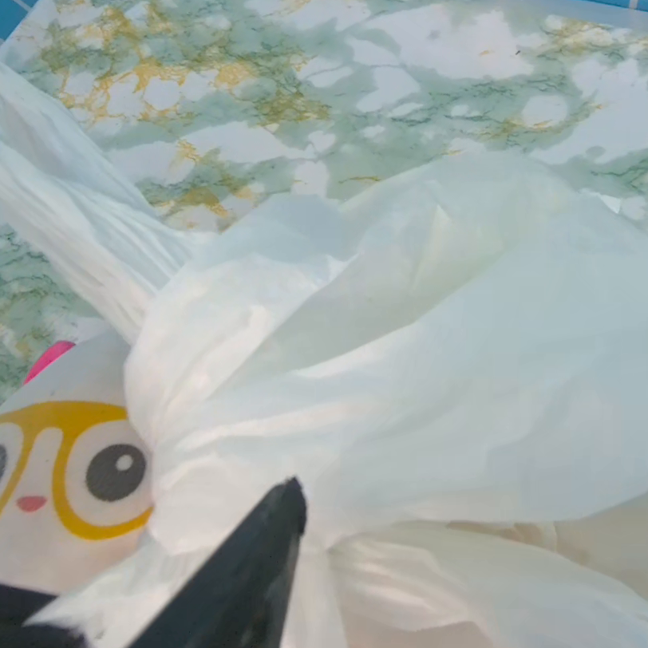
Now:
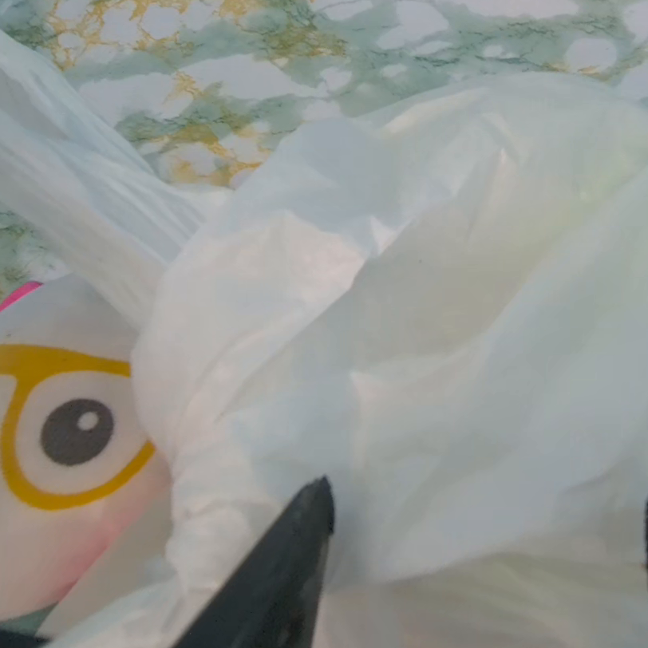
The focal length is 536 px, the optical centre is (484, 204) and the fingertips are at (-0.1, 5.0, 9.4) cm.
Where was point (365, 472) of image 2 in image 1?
[326, 475]
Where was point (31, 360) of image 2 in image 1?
[73, 413]
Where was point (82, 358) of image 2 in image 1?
[115, 410]
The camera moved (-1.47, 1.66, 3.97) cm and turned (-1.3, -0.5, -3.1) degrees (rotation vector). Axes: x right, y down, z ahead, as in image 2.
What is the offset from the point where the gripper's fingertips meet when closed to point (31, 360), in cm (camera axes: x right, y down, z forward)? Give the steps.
In image 1: (73, 413)
Lens distortion: small
Without the rotation = (73, 413) rotated by (1.3, 0.5, 3.1) degrees = (73, 376)
Parallax in x = 73 − 31 = 42 px
Pixels from centre = 73 − 484 = -411 px
Depth = (focal length × move right − pixels from centre × move ahead) ÷ parallax = (536 × (-1.47) − (-411) × 3.97) ÷ 42 = (-787.92 − (-1631.67)) ÷ 42 = 843.75 ÷ 42 = 20.1 cm
Right of the camera ≈ -17.2 cm
Down from the camera ≈ 5.5 cm
From the fingertips = (right, down, depth) − fingertips = (-17.2, 5.5, 20.1) − (-0.1, 5.0, 9.4) = (-17.1, 0.5, 10.7) cm
Between the fingers? no
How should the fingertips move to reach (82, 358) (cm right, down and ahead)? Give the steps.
In image 1: (115, 410)
Lens distortion: small
Without the rotation = (115, 410) rotated by (1.3, 0.5, 3.1) degrees = (115, 375)
Parallax in x = 115 − 82 = 33 px
Pixels from centre = 115 − 484 = -369 px
Depth = (focal length × move right − pixels from centre × move ahead) ÷ parallax = (536 × (-1.47) − (-369) × 3.97) ÷ 33 = (-787.92 − (-1464.93)) ÷ 33 = 677.01 ÷ 33 = 20.5 cm
Right of the camera ≈ -15.6 cm
Down from the camera ≈ 5.6 cm
From the fingertips = (right, down, depth) − fingertips = (-15.6, 5.6, 20.5) − (-0.1, 5.0, 9.4) = (-15.5, 0.6, 11.1) cm
Between the fingers? no
